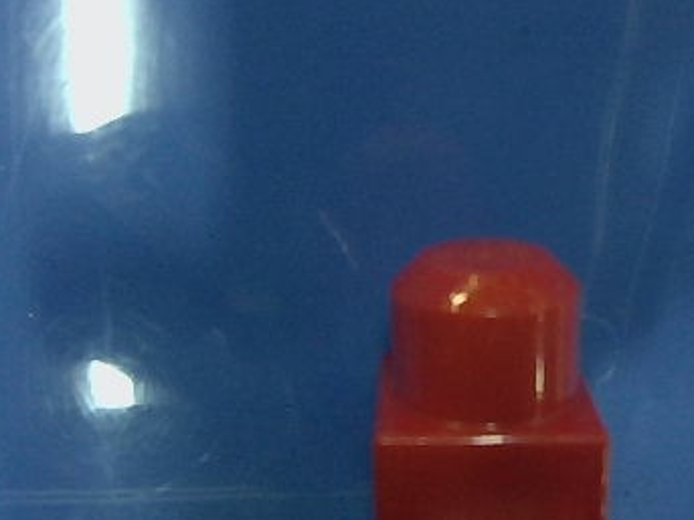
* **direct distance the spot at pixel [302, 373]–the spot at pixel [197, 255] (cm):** 3
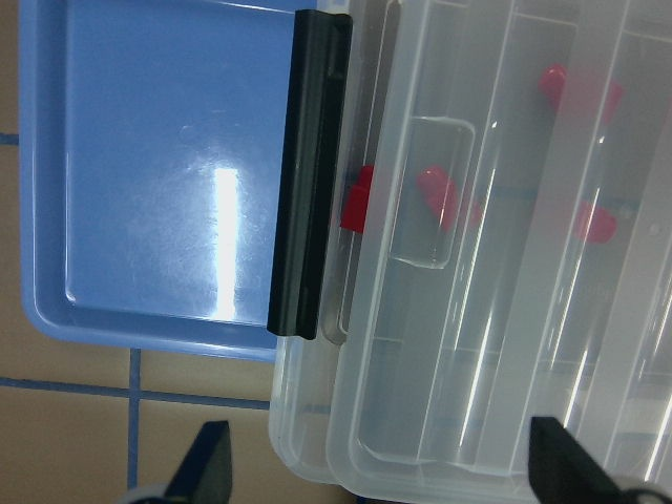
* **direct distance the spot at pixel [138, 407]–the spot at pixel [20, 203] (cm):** 22
